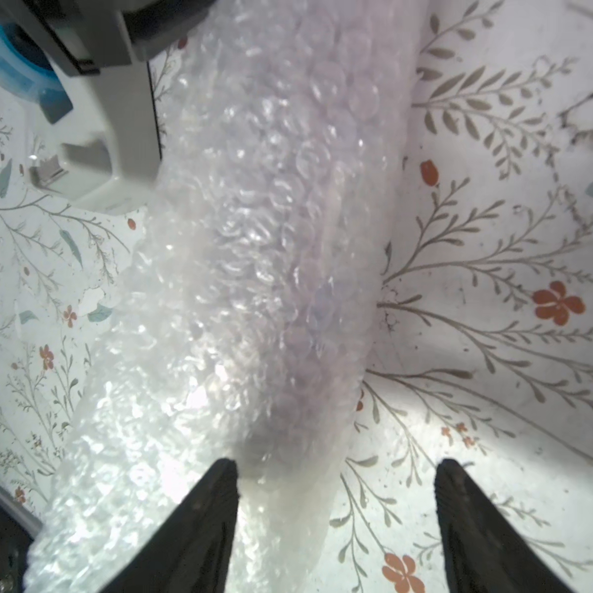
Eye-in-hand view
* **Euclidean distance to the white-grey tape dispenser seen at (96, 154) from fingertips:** 0.18 m
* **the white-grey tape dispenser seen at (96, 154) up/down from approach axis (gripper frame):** up: 0.07 m
